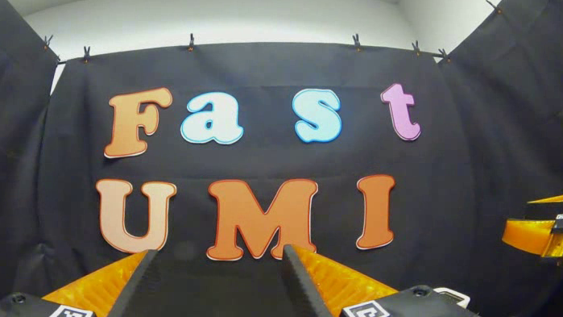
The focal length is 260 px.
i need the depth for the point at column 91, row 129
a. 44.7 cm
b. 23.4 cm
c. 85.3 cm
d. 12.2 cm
c.
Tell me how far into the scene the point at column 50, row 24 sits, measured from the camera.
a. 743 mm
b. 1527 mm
b.
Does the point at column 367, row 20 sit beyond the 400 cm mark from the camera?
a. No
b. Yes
a.
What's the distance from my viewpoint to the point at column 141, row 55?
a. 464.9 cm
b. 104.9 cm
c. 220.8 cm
b.
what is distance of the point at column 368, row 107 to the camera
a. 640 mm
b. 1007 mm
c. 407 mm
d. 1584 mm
b.
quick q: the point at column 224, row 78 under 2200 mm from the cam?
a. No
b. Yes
b.
